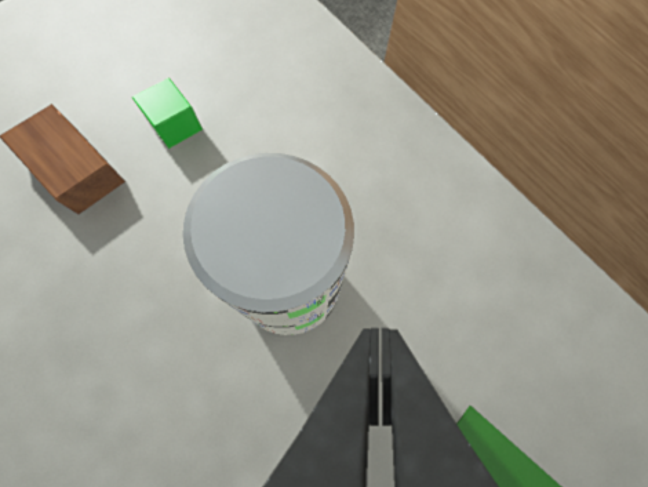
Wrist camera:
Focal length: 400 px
From the lens, the can @ <270, 240> is about 15.7 centimeters away.
The surface at <367, 237> appears at a camera distance of 28.6 centimeters.
Going straight from the can @ <270, 240> to the block @ <168, 112> covers 16.9 centimeters.
Out of the surface at <222, 192> and the surface at <589, 425>, the one further from the camera is the surface at <589, 425>.
Relative to the camera, the block @ <168, 112> sits at a depth of 28.0 centimeters.
Depth-wise, the surface at <530, 18> exceeds the surface at <91, 33> by 21.8 centimeters.
